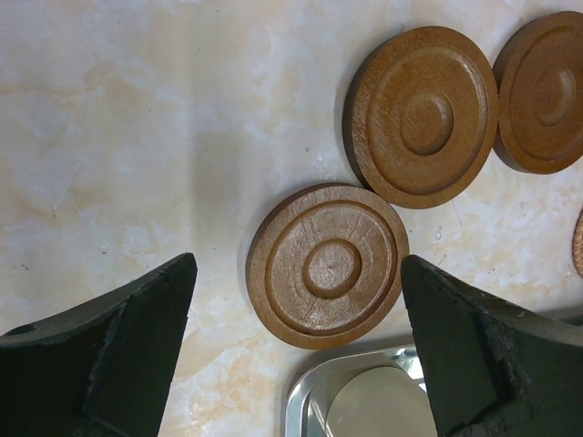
Query: How far is the point at x=161, y=360 from me, looking through this camera?
Result: 11.5 centimeters
Query: Tell me which of the point at x=154, y=144 and the point at x=388, y=279 is more distant from the lens.
Result: the point at x=388, y=279
Query: Camera-to-point at x=265, y=228 range?
Result: 20.4 centimeters
Query: what is distance of the point at x=364, y=173 to the camera
Result: 21.2 centimeters
